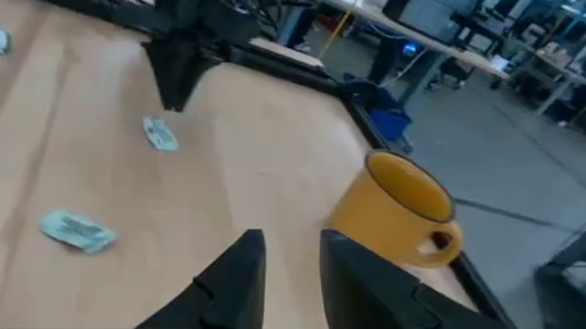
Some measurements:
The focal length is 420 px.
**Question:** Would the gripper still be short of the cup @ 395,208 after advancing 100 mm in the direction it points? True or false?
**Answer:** true

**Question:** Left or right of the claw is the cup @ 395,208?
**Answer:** Should be right.

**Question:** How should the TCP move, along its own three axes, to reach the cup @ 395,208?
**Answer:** The gripper should go 133 mm right, 122 mm down and 279 mm forward.

